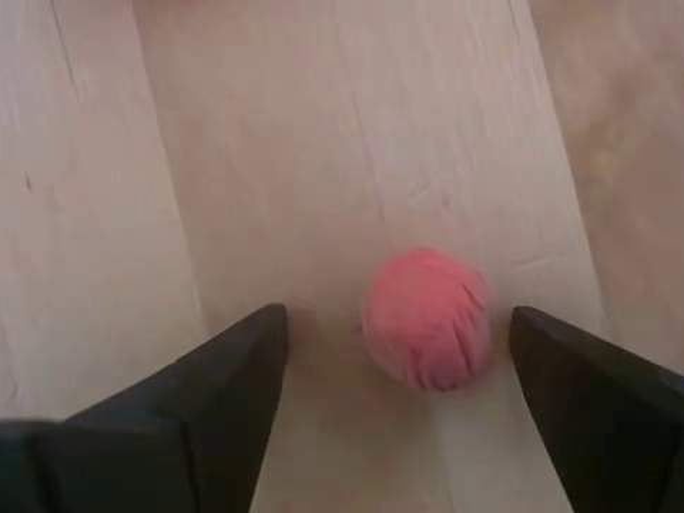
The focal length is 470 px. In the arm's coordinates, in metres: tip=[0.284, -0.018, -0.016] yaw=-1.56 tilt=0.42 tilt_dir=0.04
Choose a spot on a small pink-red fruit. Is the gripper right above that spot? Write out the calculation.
Small pink-red fruit: pixel (425, 319)
Going straight down, the gripper lands at: (404, 333)
Error right in the picture ≈ 0.004 m
Error up in the picture ≈ 0.004 m
Picture right, in the arm's axes = (cos(yaw), sin(yaw)) = (cos(-1.56), sin(-1.56)) = (0.011, -1.000)
Picture up, in the arm's axes = (-sin(yaw), cos(yaw)) = (1.000, 0.011)
Move = error right × picture right + error up × picture up = 0.004 × (0.011, -1.000) + 0.004 × (1.000, 0.011) = (0.004, -0.004) m
New position = tip + move = (0.284, -0.018) + (0.004, -0.004) = (0.288, -0.022) m
Distance to move = √(0.004² + (-0.004)²) = 0.006 m
Lined up (within 0.02 m)? 0.006 < 0.02, so yes
